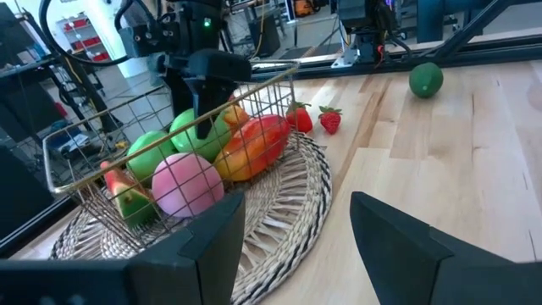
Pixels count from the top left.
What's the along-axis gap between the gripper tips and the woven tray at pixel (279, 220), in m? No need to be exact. 0.15 meters forward.
